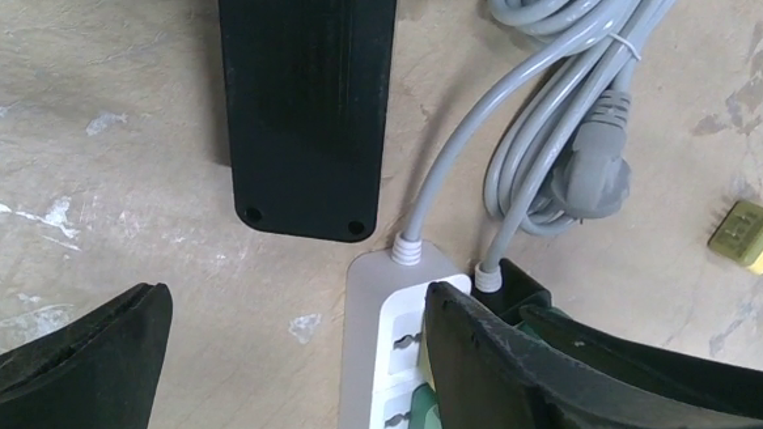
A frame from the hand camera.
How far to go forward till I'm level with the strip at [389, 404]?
about 2.6 cm
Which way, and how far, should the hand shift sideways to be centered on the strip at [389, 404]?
3.8 cm right
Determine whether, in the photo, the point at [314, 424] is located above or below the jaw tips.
below
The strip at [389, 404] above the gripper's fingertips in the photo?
no
